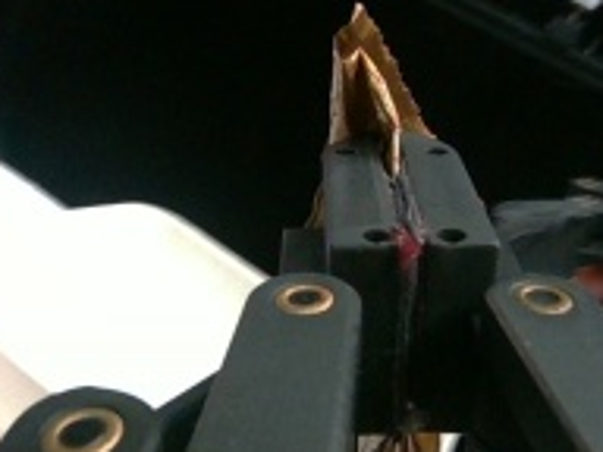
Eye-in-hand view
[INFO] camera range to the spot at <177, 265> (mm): 431
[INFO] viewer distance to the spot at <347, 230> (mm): 84
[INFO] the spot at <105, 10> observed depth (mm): 1275
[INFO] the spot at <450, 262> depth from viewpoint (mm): 79
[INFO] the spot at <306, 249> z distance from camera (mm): 96
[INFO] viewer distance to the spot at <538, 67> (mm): 1054
